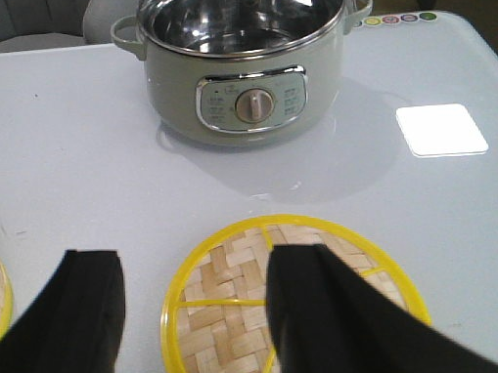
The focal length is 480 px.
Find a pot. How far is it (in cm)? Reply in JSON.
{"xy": [218, 61], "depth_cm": 48.6}
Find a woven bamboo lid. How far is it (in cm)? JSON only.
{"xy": [218, 351], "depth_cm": 38.1}
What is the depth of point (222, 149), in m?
0.591
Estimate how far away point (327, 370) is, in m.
0.074
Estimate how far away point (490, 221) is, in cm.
47.5
